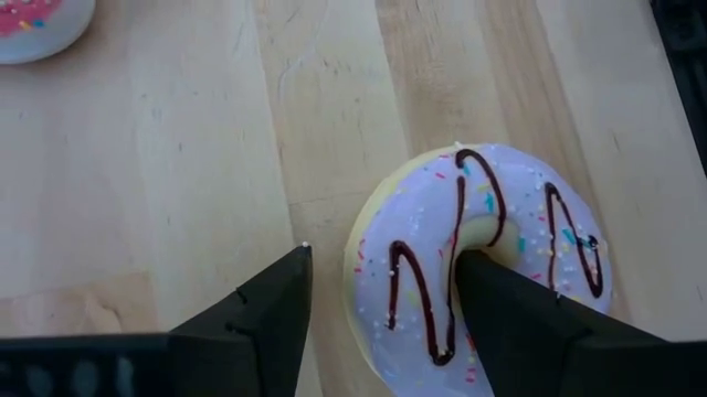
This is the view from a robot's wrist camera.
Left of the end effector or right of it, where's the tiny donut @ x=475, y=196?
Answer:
The tiny donut @ x=475, y=196? right.
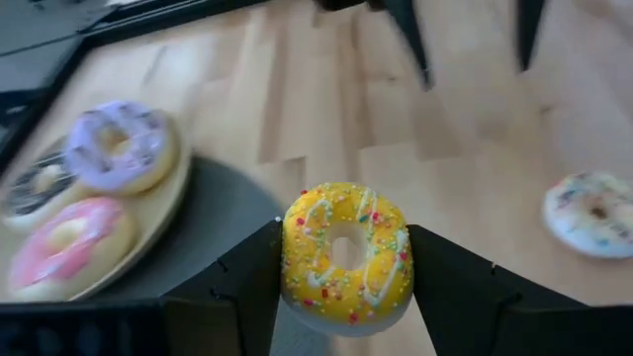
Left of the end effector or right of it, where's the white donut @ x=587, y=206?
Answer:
The white donut @ x=587, y=206? right.
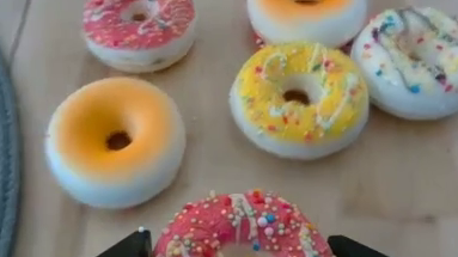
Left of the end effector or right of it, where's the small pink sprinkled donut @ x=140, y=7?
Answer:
The small pink sprinkled donut @ x=140, y=7? left.
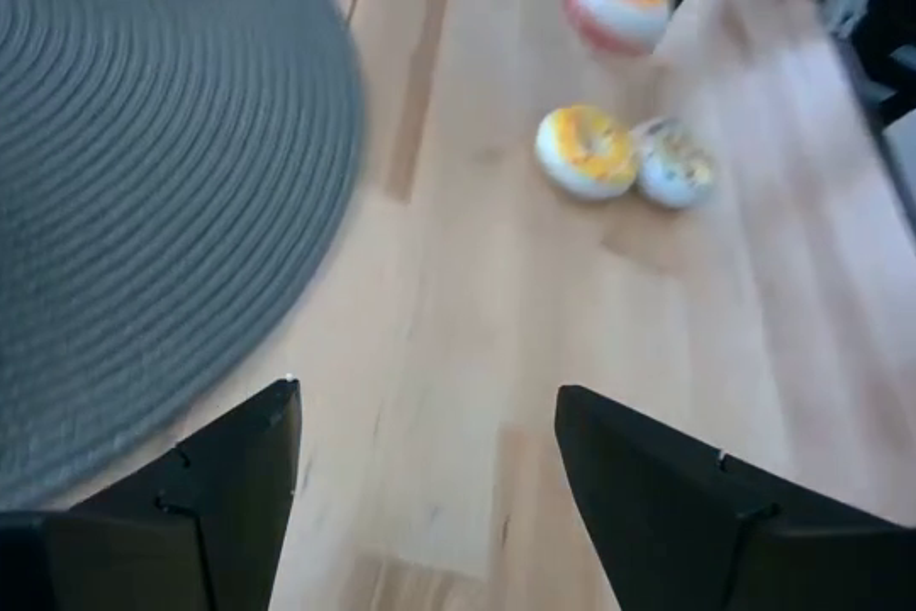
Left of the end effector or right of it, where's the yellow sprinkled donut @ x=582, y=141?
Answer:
The yellow sprinkled donut @ x=582, y=141? right.
